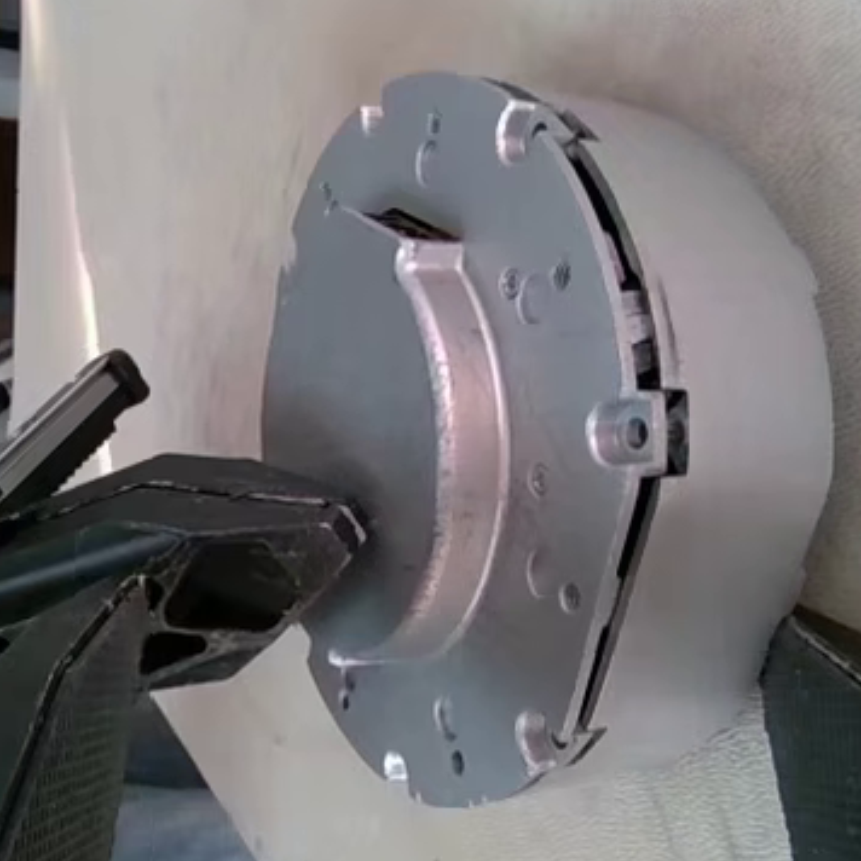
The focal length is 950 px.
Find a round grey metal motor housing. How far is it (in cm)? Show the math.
Pixel: (545, 349)
Edge pixels: (547, 105), (547, 775)
Size in pixels = 775 - 105 = 670 px
Physical size ≈ 6.7 cm
Distance = focal length × physical size / size in pixels = 950 × 6.7 / 670 = 9.5 cm
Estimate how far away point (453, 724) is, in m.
0.110
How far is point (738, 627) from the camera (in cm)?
9.0
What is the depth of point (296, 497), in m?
0.121
